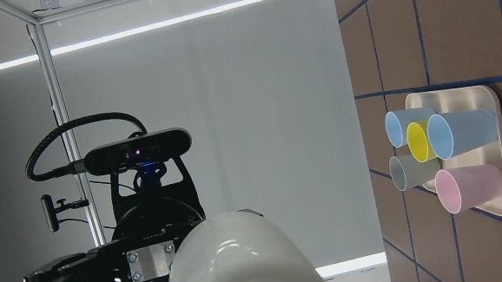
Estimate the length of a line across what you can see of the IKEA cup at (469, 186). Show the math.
Real size: about 6.6 cm
Edge pixels: (467, 167), (472, 207)
Size in pixels = sqrt((472 - 467)^2 + (207 - 167)^2) = 40 px
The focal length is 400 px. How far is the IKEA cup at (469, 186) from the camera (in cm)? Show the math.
Depth = focal length * real size / size in pixels = 400 * 6.6 / 40 = 66.0 cm
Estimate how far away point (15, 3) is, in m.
1.15
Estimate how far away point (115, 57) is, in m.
2.00
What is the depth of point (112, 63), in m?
2.01
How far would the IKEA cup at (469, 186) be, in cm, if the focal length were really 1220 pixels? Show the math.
Depth = focal length * real size / size in pixels = 1220 * 6.6 / 40 = 201.3 cm
